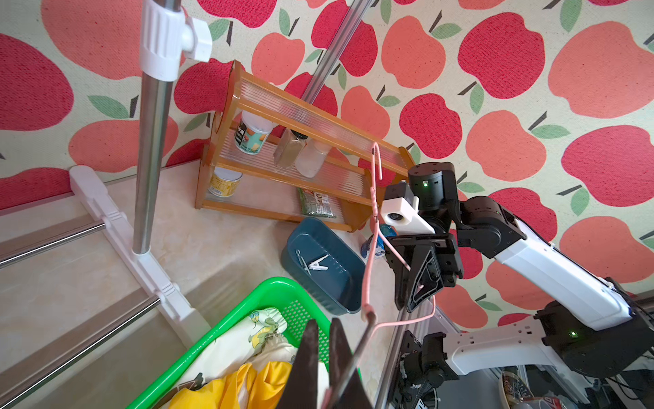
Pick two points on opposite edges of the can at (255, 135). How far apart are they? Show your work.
True span ≈ 6.2 cm
Edge pixels: (237, 128), (265, 140)
Span in the image = sqrt((265 - 237)^2 + (140 - 128)^2) = 30 px
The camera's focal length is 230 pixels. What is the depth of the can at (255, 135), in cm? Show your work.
Depth = focal length * true span / span in the image = 230 * 6.2 / 30 = 47.5 cm
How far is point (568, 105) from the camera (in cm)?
51.7
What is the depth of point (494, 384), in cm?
76.9
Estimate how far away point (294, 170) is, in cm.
57.1
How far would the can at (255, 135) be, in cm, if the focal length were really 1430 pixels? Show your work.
Depth = focal length * true span / span in the image = 1430 * 6.2 / 30 = 295.5 cm
